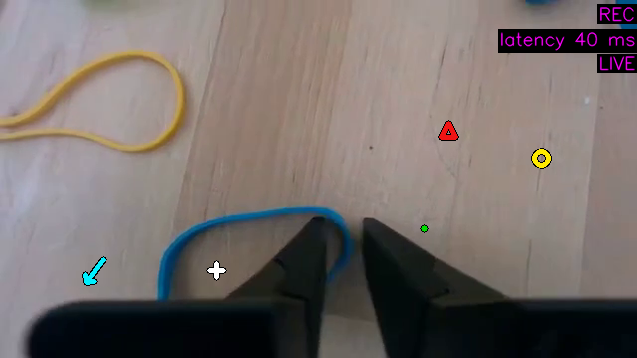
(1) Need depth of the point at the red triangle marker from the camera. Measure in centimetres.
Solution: I'd say 10.3 cm.
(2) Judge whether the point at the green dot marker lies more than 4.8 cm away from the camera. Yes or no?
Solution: Yes.
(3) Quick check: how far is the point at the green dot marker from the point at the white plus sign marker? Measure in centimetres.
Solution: Roughly 6.5 cm in a straight line.
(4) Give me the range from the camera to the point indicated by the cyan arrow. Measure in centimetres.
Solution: Approximately 9.6 cm.
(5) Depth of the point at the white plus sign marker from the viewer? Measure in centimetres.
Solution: Depth: 9.6 cm.
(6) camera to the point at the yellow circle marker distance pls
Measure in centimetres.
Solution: Roughly 10.4 cm.
